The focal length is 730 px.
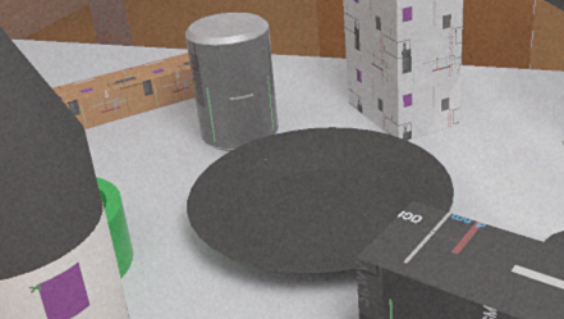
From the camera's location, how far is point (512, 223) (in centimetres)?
53.3

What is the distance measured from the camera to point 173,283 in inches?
20.08

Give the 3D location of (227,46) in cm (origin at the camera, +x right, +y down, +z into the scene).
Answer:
(-4.6, -9.5, 61.3)

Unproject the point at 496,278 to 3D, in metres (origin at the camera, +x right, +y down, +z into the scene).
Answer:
(0.113, 0.063, 0.380)

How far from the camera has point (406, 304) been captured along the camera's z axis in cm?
40.0

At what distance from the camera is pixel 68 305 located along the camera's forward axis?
0.300m

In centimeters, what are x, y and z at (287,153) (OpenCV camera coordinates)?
(0.5, -0.6, 62.9)

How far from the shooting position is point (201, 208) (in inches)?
21.89

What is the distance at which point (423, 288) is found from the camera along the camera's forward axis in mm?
386

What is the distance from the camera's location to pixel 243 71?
62.6 cm

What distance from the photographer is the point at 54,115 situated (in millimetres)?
284

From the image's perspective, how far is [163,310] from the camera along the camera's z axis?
19.17 inches
